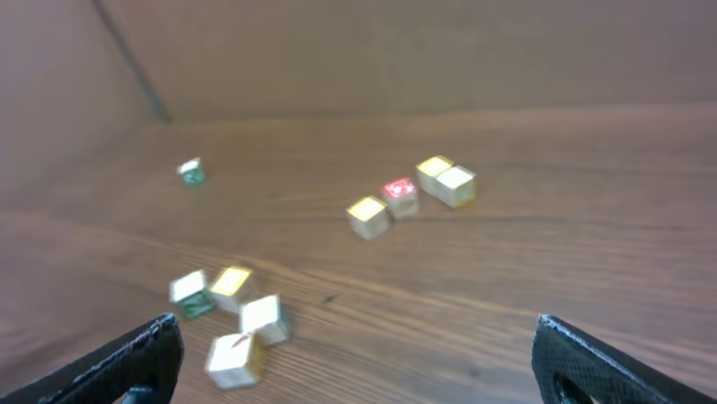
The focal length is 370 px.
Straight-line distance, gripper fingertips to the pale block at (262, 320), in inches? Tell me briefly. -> About 9.2 inches from the pale block at (262, 320).
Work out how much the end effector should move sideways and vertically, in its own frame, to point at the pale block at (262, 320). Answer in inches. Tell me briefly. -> Go 3.1 inches left and 5.8 inches down.
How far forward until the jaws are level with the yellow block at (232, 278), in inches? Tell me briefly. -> About 8.6 inches along the axis.
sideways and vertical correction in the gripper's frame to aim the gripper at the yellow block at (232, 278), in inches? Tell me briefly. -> You'd move 4.8 inches left and 5.7 inches down.
